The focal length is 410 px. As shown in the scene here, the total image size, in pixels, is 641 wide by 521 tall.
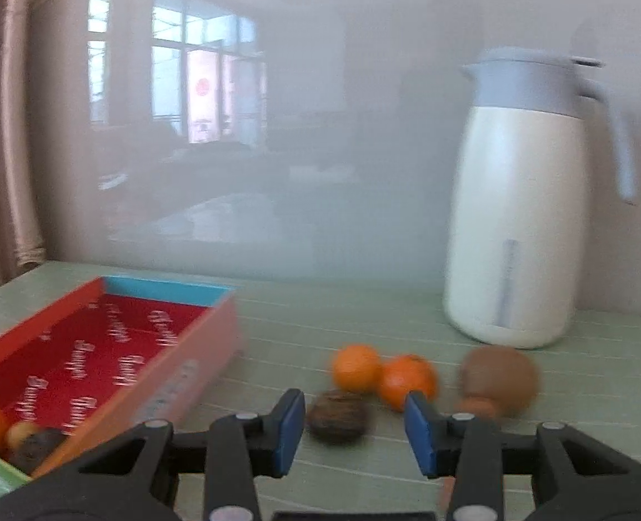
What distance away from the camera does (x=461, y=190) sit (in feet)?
1.167

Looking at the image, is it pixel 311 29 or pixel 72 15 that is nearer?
pixel 311 29

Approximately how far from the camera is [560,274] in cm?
31.6

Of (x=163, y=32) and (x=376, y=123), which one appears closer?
(x=376, y=123)

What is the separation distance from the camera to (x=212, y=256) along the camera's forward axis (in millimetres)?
584

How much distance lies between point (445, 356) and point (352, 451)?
140mm

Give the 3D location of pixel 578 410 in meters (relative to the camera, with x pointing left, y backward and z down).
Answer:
(-0.192, -0.252, 0.109)

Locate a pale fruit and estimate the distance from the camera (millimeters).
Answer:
(21, 434), 208 millimeters

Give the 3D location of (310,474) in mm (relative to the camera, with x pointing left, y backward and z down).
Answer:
(8, -224, 127)

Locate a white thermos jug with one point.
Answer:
[523, 202]

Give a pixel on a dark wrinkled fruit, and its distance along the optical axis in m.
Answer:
(338,416), 0.245 m

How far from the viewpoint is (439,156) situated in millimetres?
444

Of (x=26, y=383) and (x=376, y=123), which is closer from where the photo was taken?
(x=26, y=383)

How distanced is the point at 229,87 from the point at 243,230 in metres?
0.194

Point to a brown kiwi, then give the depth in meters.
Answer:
(501,374), 0.249 meters

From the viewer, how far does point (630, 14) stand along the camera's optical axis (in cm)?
31.0

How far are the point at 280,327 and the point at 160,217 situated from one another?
1.025 feet

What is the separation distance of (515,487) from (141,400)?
22.7 cm

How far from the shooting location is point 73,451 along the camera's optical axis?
0.542 ft

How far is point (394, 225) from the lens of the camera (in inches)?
19.03

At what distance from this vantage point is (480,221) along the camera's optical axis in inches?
13.23
